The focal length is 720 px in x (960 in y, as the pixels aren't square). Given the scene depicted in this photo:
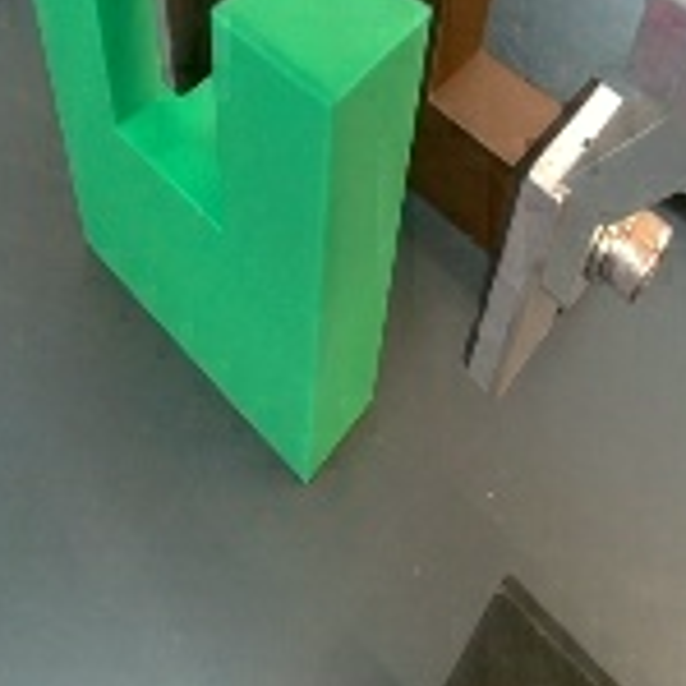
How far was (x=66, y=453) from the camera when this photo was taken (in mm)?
199

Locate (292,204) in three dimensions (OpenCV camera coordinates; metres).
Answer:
(-0.010, -0.021, 0.144)

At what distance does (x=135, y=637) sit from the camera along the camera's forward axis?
0.178m

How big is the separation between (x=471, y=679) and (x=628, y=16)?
7.52 inches

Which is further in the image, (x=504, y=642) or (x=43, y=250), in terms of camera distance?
(x=43, y=250)

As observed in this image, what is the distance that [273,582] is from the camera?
0.616ft

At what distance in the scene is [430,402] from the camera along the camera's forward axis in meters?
0.217

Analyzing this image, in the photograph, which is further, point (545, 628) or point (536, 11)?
point (536, 11)

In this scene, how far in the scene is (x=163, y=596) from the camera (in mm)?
183

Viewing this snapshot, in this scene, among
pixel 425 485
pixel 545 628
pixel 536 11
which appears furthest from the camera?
pixel 536 11

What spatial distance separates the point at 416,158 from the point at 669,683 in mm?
140

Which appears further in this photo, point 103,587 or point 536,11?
point 536,11

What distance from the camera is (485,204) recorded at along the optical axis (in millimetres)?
238

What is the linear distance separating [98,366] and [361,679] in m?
0.103

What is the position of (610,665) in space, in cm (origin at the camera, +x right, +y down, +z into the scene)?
(6.7, 6.1, 18.6)

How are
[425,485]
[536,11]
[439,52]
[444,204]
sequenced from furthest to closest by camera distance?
1. [536,11]
2. [444,204]
3. [439,52]
4. [425,485]

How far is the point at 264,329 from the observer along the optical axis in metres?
0.176

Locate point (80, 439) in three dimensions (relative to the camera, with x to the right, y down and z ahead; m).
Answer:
(-0.075, 0.021, 0.202)

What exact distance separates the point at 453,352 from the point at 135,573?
0.106 metres

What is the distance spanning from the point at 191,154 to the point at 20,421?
80mm

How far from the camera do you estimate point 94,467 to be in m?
0.198

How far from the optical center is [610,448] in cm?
21.5

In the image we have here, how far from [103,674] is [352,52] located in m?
0.125
